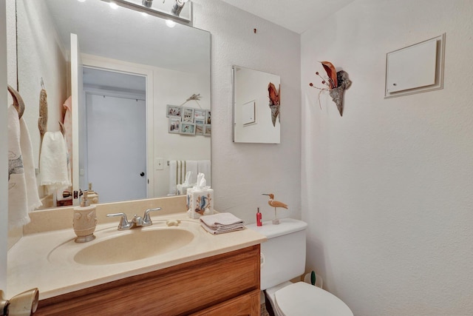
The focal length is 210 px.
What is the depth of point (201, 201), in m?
1.148
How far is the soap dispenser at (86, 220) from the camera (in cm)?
84.7
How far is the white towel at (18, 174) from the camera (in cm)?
62.2
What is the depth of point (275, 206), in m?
1.437
